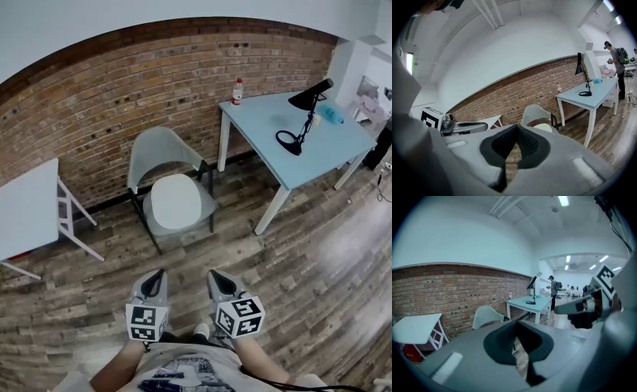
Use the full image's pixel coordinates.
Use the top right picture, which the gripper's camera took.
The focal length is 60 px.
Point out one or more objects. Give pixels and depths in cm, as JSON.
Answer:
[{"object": "cushion", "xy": [544, 127], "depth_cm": 74.3}, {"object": "chair", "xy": [536, 111], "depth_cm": 92.1}]

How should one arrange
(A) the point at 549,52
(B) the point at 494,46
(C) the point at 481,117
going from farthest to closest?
(C) the point at 481,117, (B) the point at 494,46, (A) the point at 549,52

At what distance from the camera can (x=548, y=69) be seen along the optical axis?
97.8cm

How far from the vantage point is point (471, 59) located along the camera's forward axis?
1.037 meters

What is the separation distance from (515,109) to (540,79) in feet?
2.580

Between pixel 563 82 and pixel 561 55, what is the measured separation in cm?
53.6

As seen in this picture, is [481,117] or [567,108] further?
[481,117]

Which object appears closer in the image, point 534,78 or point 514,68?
point 514,68

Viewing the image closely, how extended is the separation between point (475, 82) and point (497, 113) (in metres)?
0.831

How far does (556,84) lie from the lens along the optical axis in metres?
0.987

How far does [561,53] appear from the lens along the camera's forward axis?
2.555ft

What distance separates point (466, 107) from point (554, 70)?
7.930ft

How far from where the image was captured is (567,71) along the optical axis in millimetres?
916

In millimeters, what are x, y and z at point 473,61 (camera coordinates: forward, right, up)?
(1039, -955, 799)

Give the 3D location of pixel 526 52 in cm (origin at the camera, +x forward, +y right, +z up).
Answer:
(88.3, 19.8, 78.1)

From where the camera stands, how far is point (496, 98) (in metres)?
1.193

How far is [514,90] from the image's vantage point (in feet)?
3.676

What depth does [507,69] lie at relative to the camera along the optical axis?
96.4cm
